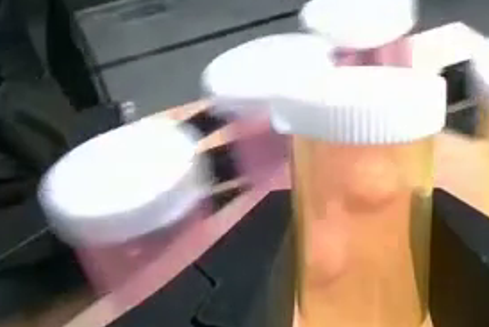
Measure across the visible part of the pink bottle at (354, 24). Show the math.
Actual size ≈ 2.8 cm
Edge pixels: (302, 24), (414, 24)
Apparent size = 414 − 302 = 112 px
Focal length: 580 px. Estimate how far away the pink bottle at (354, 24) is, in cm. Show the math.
Distance from the camera = focal length × actual size / apparent size = 580 × 2.8 / 112 = 14.5 cm
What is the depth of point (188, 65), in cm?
251.8
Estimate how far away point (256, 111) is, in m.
0.12
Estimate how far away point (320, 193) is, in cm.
9.0
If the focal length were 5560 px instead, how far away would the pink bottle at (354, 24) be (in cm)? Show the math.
Distance from the camera = focal length × actual size / apparent size = 5560 × 2.8 / 112 = 139.0 cm
